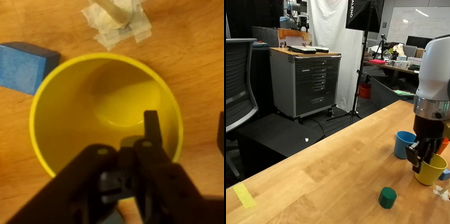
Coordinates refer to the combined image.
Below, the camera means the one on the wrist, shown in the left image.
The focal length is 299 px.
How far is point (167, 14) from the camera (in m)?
0.215
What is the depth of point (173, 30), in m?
0.217
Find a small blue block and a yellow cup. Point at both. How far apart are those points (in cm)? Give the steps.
Small blue block: pixel (22, 67), depth ≈ 20.3 cm
Yellow cup: pixel (65, 114), depth ≈ 18.8 cm
Gap across the image ≈ 4.5 cm
Depth gap = 20.3 - 18.8 = 1.5 cm
Total distance = √(gap across the image² + depth gap²) = √(4.5² + 1.5²) = 4.7 cm
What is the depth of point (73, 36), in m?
0.225
